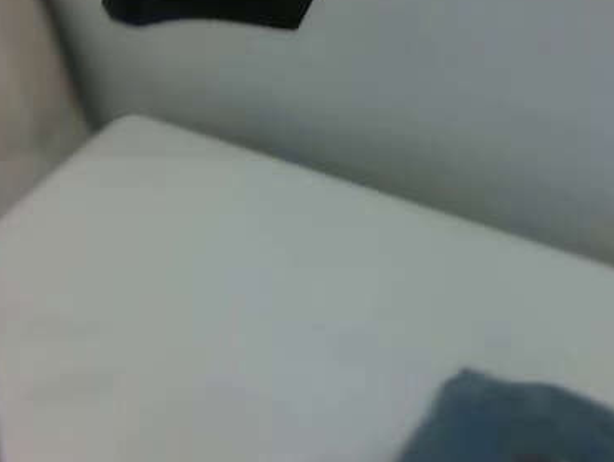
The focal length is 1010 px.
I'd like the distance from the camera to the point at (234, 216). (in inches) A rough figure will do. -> 42 in
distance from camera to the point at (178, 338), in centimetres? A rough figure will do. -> 95 cm
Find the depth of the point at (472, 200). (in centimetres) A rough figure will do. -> 105 cm
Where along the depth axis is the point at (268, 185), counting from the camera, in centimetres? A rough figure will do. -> 108 cm
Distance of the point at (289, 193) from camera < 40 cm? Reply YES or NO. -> NO
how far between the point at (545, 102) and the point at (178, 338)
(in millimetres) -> 404 mm
